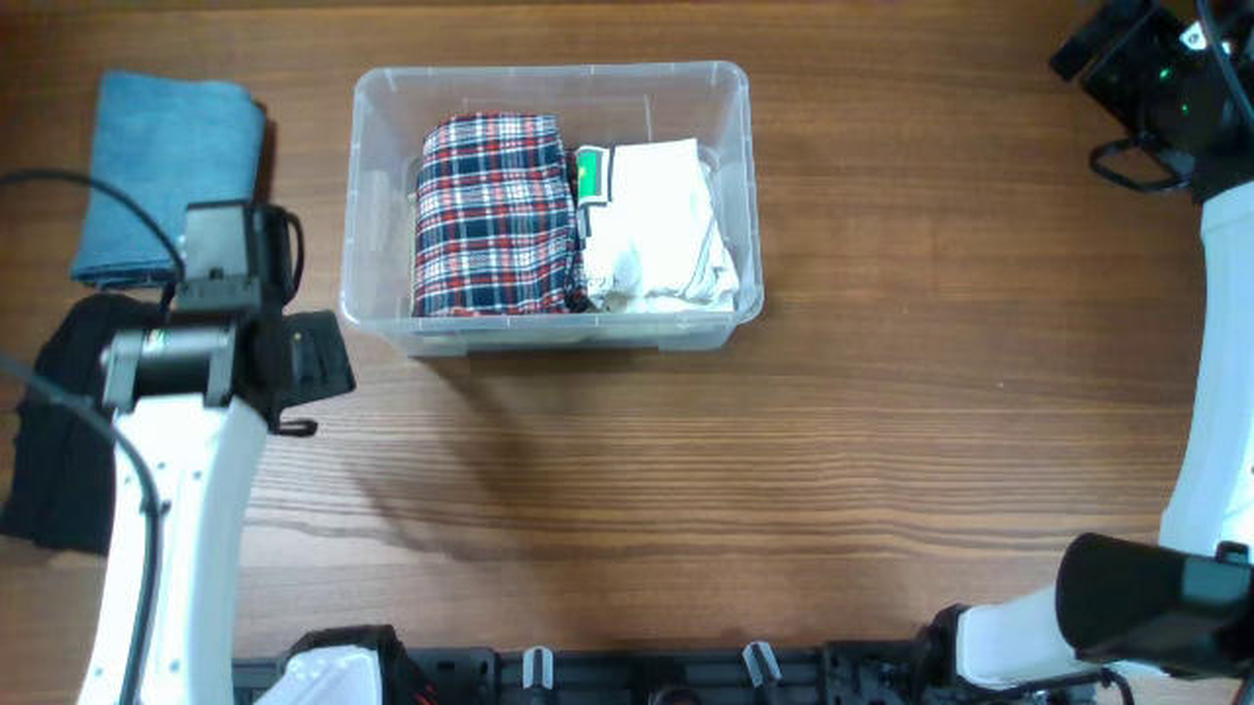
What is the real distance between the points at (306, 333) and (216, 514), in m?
0.24
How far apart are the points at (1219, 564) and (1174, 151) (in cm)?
31.9
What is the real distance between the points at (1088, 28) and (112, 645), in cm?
67.2
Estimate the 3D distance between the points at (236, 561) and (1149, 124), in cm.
58.7
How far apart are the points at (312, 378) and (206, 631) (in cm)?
26.8
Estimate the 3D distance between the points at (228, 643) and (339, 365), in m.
0.28
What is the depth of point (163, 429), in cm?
45.0
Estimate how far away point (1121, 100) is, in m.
0.59
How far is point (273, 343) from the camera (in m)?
0.50
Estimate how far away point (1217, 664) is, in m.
0.45
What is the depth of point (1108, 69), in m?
0.58
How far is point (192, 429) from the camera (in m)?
0.45
